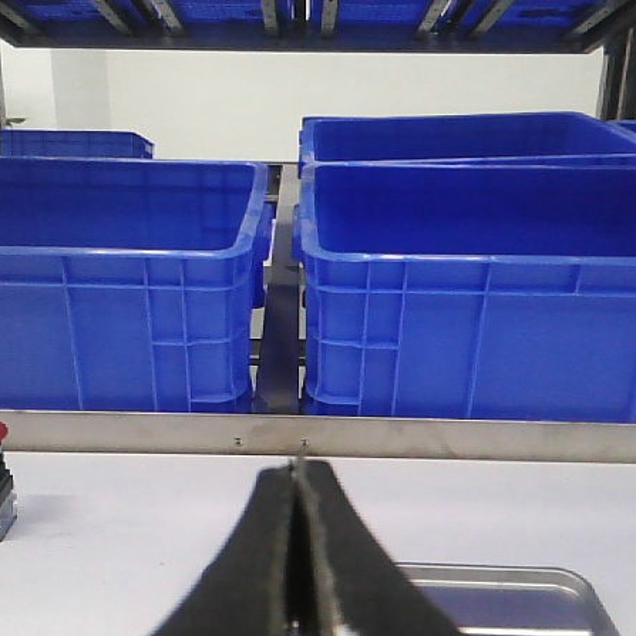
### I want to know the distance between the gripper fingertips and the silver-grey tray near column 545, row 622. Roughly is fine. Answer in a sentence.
From the end effector fingertips to the silver-grey tray it is 35 cm.

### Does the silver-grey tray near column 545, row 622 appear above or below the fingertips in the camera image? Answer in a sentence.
In the camera image, the silver-grey tray near column 545, row 622 is below the fingertips.

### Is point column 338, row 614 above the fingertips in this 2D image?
No.

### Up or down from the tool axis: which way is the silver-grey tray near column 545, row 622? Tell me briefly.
Move down.

